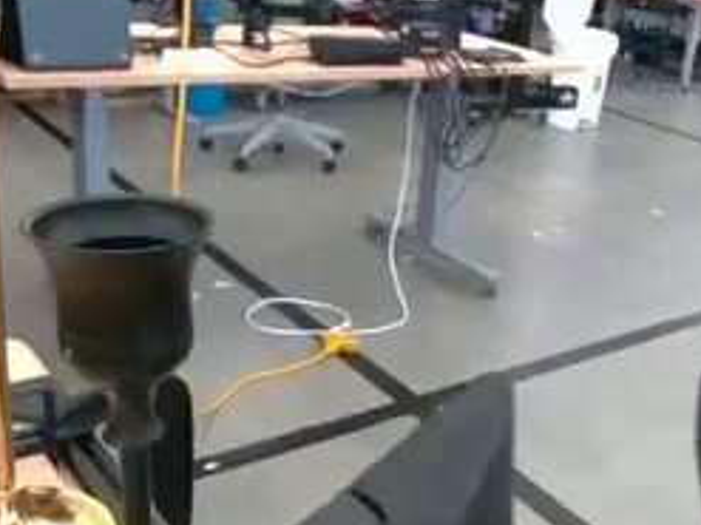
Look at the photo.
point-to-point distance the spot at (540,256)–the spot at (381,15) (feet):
3.7
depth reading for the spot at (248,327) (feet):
9.2
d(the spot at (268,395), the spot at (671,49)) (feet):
14.8
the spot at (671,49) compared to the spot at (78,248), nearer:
spot at (78,248)
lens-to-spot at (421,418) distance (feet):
7.8
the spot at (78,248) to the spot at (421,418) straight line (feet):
7.4
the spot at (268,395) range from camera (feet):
8.1
